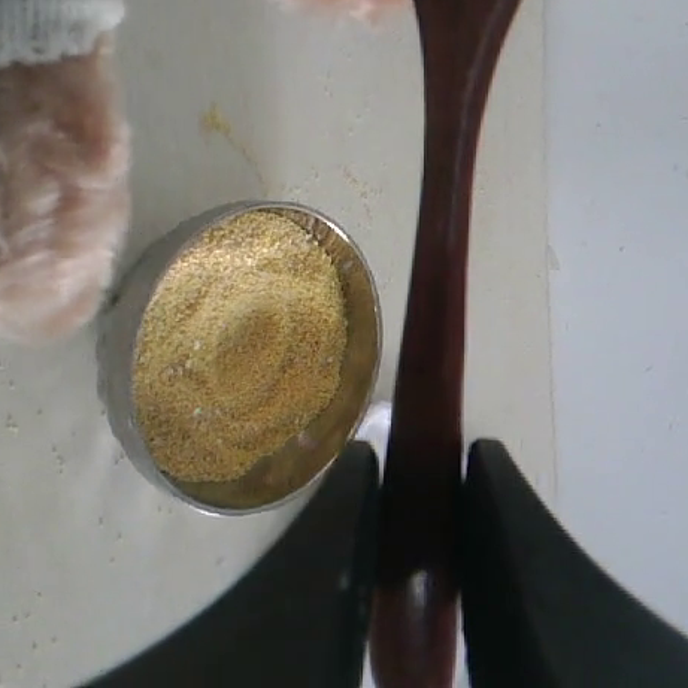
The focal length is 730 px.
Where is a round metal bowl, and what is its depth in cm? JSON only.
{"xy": [294, 467], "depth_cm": 35.7}
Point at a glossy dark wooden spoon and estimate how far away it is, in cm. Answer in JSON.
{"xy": [466, 9], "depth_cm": 11.6}
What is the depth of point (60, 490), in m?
0.325
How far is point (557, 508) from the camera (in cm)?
68.8
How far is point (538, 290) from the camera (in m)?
0.630
